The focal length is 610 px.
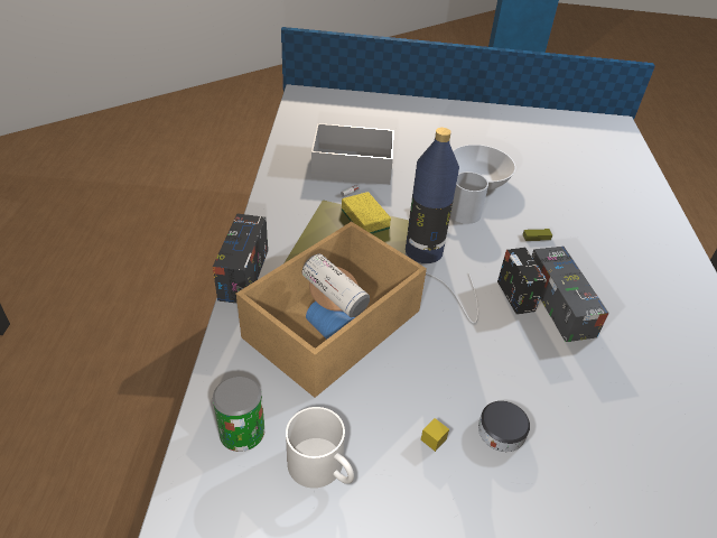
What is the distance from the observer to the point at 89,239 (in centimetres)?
263.8

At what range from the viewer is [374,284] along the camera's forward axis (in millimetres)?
1310

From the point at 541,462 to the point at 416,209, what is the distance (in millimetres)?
561

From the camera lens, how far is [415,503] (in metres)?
0.96

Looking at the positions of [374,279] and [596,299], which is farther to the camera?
[374,279]

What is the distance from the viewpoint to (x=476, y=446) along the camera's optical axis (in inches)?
40.74

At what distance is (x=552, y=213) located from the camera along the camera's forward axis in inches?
60.54

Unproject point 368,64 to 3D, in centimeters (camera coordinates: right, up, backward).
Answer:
(3.0, 63.5, -190.2)

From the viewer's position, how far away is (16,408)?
2025 mm

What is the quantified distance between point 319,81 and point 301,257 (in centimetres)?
95.3

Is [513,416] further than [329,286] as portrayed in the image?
No

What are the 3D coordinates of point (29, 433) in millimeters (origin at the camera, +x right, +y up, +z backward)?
(-1015, -508, -1962)

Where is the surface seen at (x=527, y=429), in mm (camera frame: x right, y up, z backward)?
(286, -273, -1022)

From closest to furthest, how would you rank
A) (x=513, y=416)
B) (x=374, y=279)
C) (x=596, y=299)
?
1. (x=513, y=416)
2. (x=596, y=299)
3. (x=374, y=279)

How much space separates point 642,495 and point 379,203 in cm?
87.3

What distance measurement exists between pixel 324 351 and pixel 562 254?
0.59 meters

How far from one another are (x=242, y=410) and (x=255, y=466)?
0.12 m

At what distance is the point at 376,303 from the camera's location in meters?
1.11

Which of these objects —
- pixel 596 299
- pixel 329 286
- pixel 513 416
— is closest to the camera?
pixel 513 416

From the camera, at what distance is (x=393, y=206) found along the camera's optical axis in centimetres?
152.2

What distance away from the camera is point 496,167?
5.380ft

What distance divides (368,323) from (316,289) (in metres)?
0.13
